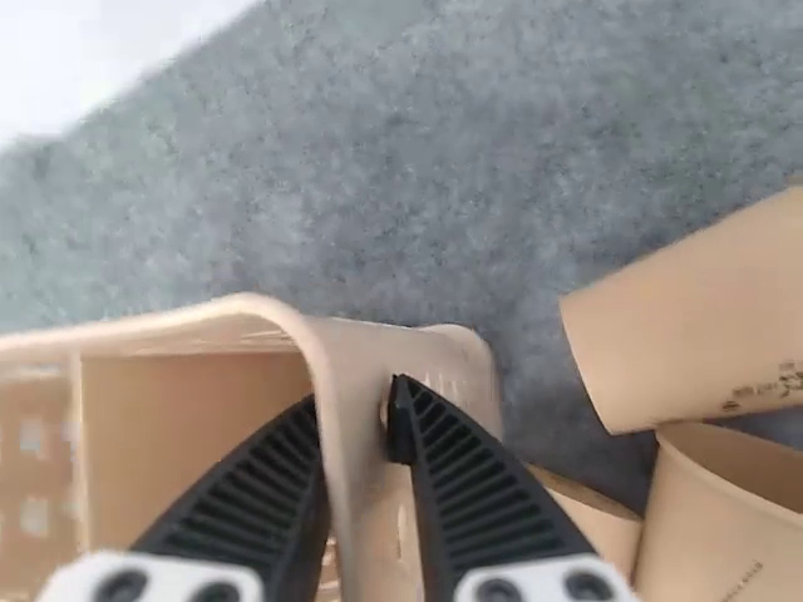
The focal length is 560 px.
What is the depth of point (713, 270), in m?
0.171
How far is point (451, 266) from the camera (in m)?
0.254
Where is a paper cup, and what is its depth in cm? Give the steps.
Location: (690, 332)
Edge pixels: (680, 240), (707, 417)
Span in pixels = √((707 - 680)² + (417 - 240)²) = 179 px
Actual span ≈ 5.7 cm
Distance = focal length · actual span / span in pixels = 560 · 5.7 / 179 = 17.8 cm
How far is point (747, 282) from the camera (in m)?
0.164
